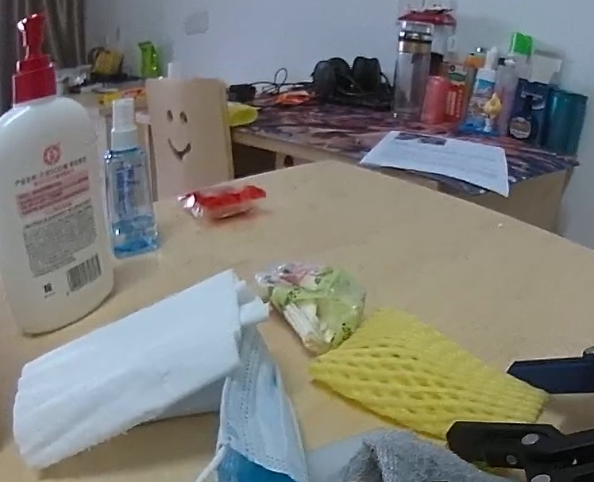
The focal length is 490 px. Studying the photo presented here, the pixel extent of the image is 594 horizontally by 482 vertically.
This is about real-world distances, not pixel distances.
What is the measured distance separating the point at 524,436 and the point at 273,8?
1.717m

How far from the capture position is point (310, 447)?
202 mm

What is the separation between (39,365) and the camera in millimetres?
205

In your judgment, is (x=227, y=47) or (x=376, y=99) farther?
(x=227, y=47)

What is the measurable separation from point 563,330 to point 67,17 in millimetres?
3610

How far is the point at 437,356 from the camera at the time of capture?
0.233 meters

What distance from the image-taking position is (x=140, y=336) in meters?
0.198

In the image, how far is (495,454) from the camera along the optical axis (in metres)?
0.164

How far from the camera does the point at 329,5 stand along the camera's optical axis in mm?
1421

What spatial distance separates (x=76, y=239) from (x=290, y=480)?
215 mm

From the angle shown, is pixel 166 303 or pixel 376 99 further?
pixel 376 99

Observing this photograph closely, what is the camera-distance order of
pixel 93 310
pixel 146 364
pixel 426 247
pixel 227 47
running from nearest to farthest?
pixel 146 364 < pixel 93 310 < pixel 426 247 < pixel 227 47

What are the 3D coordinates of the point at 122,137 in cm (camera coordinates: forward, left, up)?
(36.7, 13.8, 8.7)

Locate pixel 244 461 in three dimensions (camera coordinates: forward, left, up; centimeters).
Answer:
(14.7, 1.9, -7.0)

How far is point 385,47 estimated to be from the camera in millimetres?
1310

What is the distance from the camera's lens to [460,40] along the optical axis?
3.724ft

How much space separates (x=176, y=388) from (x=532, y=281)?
0.983ft
